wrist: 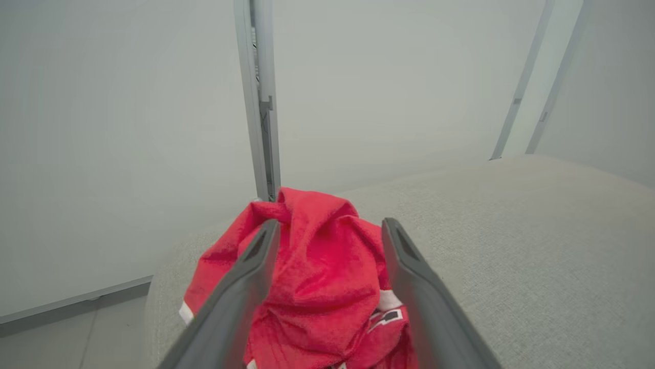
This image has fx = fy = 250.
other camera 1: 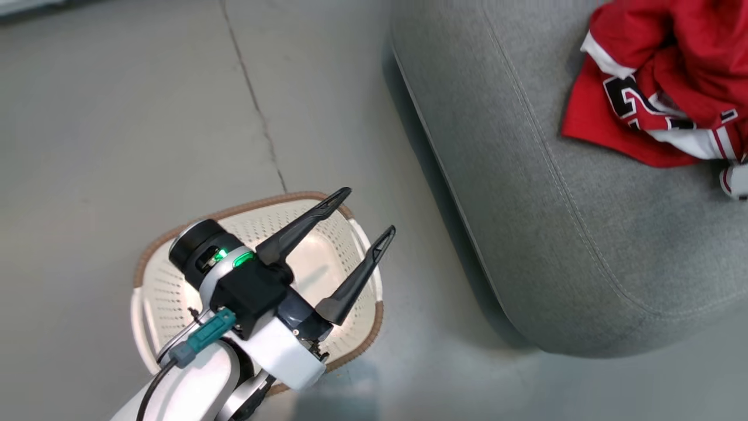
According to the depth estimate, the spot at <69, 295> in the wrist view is 57.9 cm from the camera.
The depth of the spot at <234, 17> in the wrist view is 49.1 cm.
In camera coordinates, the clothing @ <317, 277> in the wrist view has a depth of 12.7 cm.
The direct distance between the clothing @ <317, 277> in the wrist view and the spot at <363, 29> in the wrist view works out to 65.2 cm.
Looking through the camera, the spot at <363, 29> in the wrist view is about 61.2 cm away.
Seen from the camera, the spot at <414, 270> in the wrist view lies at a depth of 7.8 cm.
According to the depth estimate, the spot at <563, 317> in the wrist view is 21.8 cm from the camera.
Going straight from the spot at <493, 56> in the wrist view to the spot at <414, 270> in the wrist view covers 107.3 cm.
